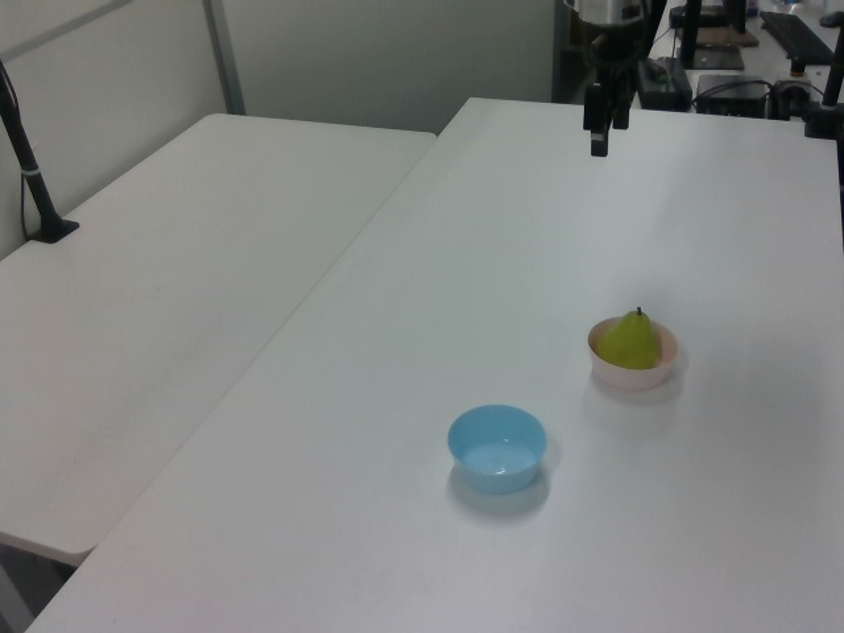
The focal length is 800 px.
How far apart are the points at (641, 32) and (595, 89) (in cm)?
8.9
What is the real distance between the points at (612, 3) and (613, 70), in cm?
8.4
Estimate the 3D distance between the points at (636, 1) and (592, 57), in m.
0.084
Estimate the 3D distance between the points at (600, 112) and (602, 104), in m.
0.010
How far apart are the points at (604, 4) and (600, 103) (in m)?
0.116
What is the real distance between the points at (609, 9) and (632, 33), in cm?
4.5
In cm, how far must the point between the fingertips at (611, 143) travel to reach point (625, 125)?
4.4
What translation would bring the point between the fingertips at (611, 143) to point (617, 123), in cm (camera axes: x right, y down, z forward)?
1.5, -3.3, 2.6
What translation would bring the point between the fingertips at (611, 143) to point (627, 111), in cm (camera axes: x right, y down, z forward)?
2.4, -4.6, 0.9
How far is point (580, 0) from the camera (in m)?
0.990
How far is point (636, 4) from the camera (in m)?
0.962
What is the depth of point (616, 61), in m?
1.004
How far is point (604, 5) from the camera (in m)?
0.963
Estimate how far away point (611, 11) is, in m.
0.964
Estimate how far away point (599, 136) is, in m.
1.047
